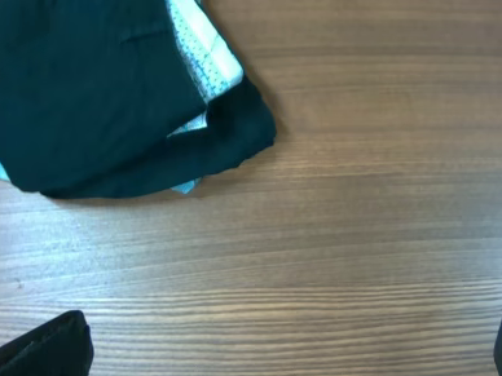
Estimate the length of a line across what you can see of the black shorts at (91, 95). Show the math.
Physical size ≈ 18.5 cm
Opposite edges: (2, 163), (173, 34)
Size in pixels = sqrt((173 - 2)^2 + (163 - 34)^2) = 214 px
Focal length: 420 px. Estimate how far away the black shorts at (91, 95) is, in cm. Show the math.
Depth = focal length * physical size / size in pixels = 420 * 18.5 / 214 = 36.3 cm
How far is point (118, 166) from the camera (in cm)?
37.9
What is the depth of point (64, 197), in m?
0.409
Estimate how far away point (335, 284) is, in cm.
44.3
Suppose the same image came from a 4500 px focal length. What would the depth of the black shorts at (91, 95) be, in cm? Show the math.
Depth = focal length * physical size / size in pixels = 4500 * 18.5 / 214 = 389.0 cm
